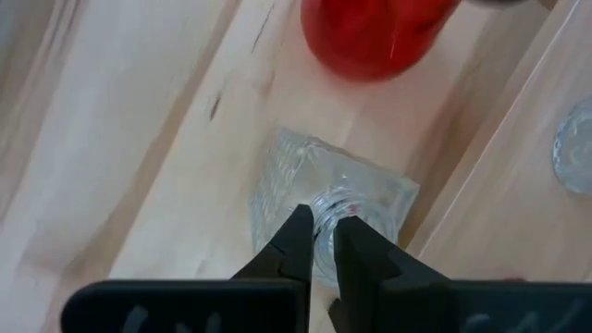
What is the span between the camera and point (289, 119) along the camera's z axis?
16.8 cm

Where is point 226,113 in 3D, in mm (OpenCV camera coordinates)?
(-39, -30, 161)

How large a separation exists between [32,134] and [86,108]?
28mm

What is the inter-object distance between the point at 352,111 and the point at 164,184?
0.11 meters

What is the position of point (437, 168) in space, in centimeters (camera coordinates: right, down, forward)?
(9.0, 0.0, 19.2)

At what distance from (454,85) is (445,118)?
21mm

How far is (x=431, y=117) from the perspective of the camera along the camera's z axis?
0.605ft

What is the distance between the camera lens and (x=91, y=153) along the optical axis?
15.2 cm

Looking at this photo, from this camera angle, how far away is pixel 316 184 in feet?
0.37

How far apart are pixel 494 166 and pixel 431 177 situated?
0.152 feet

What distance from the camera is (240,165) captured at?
0.553ft

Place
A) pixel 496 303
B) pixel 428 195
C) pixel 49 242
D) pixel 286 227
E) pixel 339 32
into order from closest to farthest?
pixel 496 303 < pixel 286 227 < pixel 339 32 < pixel 49 242 < pixel 428 195

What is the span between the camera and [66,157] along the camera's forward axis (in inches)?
5.91

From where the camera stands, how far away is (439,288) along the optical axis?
0.128 feet

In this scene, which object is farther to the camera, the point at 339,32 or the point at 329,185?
the point at 339,32

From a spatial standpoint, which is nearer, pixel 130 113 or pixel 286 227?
pixel 286 227

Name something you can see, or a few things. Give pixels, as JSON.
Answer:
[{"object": "small clear square bottle", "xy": [332, 195]}]

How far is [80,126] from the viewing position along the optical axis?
0.487 ft
